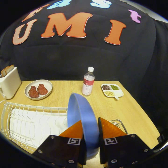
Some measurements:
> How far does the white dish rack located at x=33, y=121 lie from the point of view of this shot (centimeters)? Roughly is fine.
24 cm
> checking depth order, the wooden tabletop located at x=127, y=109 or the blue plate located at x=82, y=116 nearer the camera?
The blue plate
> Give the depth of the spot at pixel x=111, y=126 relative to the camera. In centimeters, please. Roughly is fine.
9 cm
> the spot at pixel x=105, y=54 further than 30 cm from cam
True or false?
True
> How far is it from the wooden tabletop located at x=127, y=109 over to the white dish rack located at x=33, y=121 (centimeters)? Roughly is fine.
49 cm
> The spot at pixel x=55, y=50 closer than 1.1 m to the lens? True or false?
True
